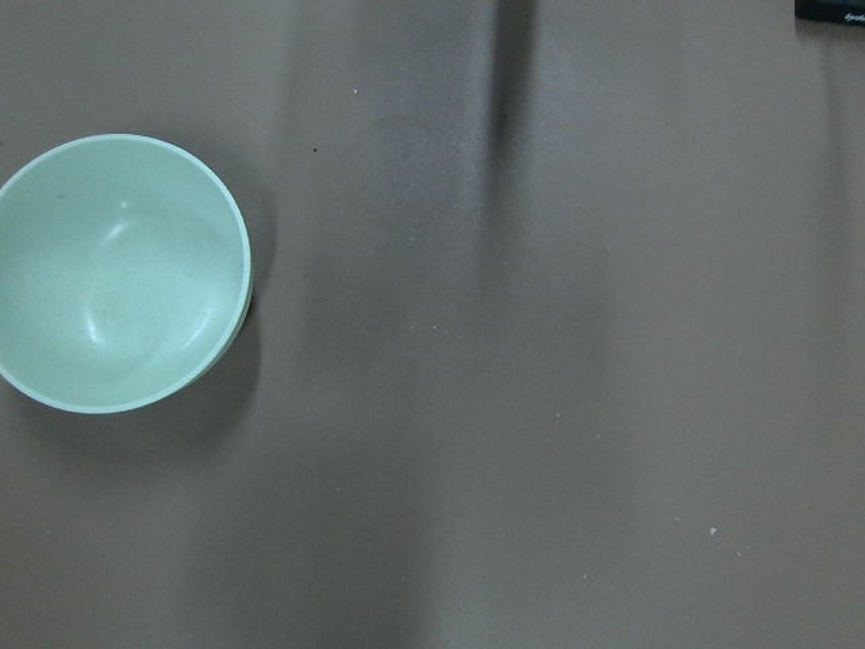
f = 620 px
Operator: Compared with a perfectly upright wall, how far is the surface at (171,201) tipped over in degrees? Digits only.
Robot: 29
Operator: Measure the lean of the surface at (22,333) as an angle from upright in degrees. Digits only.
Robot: 24
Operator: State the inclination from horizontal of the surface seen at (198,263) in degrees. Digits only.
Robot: 8
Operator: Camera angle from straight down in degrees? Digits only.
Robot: 9
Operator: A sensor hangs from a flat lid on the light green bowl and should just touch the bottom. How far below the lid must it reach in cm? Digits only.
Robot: 5.1
